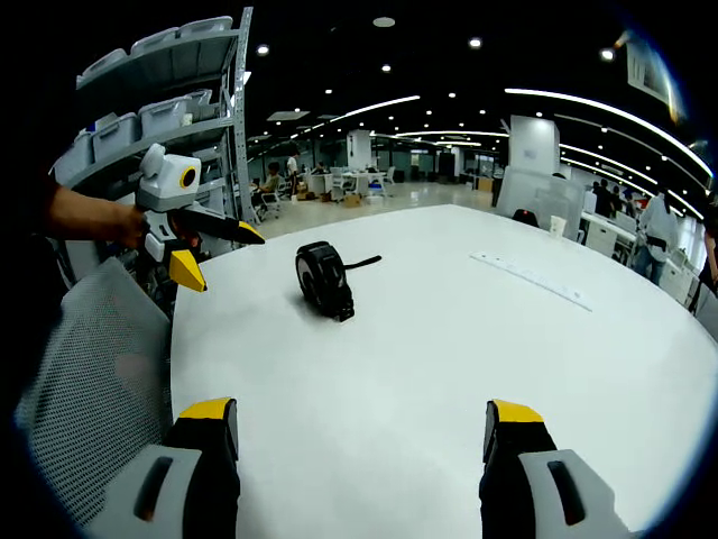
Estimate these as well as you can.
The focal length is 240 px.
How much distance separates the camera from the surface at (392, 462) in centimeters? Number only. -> 14.2
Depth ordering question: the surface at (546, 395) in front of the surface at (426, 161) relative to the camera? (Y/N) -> Y
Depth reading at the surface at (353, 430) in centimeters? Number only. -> 16.9
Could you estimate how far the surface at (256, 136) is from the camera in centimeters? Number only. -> 483.6
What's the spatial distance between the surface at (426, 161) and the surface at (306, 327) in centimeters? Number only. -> 614.7
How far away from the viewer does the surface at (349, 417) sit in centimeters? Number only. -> 18.1
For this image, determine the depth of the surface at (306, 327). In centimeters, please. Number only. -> 29.2
